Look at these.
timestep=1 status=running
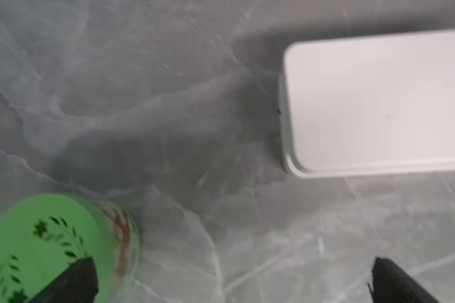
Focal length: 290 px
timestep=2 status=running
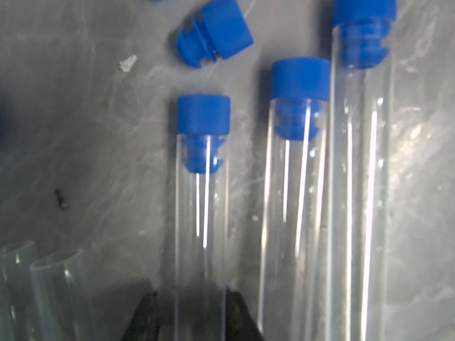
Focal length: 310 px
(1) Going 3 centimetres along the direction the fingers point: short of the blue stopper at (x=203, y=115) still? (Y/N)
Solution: N
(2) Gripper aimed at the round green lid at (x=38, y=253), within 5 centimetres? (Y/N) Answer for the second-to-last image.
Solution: N
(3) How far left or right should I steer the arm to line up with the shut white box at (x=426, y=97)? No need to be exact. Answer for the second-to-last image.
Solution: 10 centimetres right
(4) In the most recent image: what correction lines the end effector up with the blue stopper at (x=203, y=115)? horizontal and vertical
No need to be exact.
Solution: 0 centimetres right / 5 centimetres up
